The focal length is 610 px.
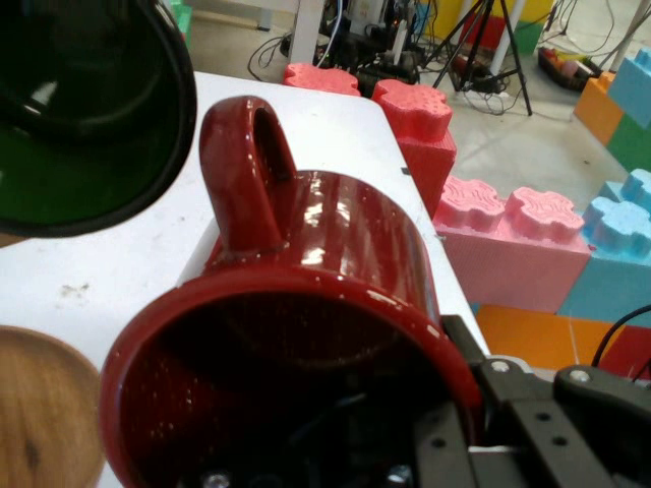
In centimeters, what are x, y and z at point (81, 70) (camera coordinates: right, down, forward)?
(-9.2, -6.6, 23.5)

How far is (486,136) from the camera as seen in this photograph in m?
2.27

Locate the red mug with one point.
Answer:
[305,305]

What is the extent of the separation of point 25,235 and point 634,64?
2.54 metres

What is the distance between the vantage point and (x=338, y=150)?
2.257 ft

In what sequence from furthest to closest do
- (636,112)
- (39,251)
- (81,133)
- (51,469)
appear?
(636,112), (39,251), (51,469), (81,133)

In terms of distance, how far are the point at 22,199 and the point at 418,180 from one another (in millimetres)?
851

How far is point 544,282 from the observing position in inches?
45.32

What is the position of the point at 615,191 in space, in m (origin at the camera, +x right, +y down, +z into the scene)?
(0.621, -0.111, 1.332)

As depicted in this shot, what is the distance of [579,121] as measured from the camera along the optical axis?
2.60 metres

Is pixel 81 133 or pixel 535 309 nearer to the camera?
pixel 81 133

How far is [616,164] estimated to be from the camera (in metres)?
2.31

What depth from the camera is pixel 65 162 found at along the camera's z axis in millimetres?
224

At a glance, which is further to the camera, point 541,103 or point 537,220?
point 541,103

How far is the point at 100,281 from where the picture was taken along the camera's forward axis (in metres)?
0.45

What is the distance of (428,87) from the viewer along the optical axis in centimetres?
102.7

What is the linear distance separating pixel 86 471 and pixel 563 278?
1.00m

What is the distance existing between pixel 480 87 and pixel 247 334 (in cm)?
253.0
